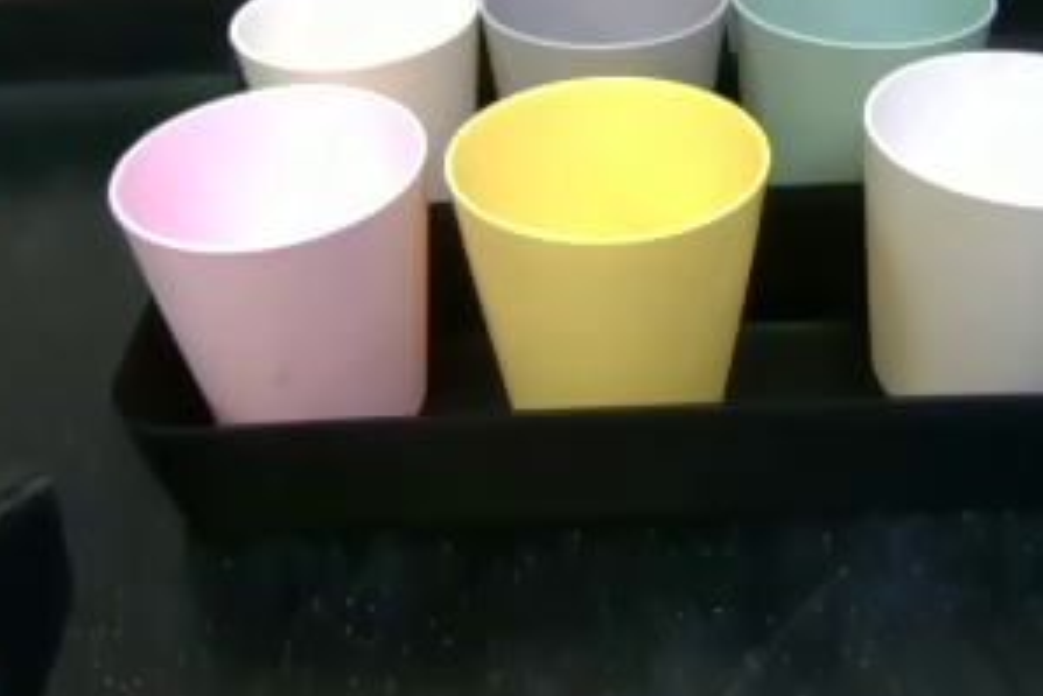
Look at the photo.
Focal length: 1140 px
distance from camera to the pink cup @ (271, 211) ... 315 millimeters
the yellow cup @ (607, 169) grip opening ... 65 millimeters
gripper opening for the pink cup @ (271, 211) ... 67 millimeters
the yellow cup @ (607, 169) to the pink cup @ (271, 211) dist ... 94 millimeters
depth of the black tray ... 271 millimeters
